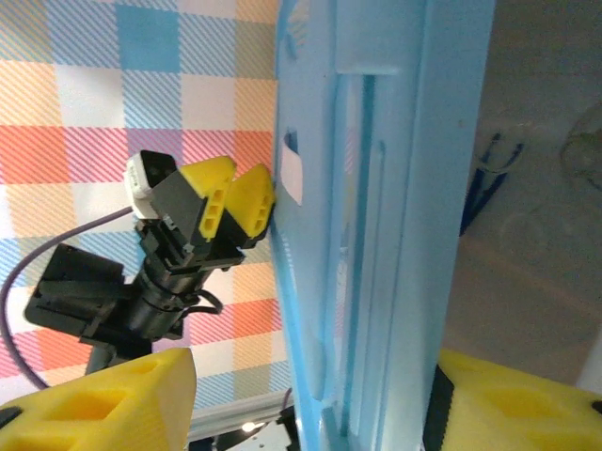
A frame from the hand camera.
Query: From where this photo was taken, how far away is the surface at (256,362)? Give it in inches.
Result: 32.8 in
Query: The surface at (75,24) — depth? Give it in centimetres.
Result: 52.0 cm
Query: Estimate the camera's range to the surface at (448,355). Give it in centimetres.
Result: 8.3 cm
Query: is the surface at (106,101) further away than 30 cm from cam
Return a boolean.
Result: True
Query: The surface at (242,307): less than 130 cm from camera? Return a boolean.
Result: True
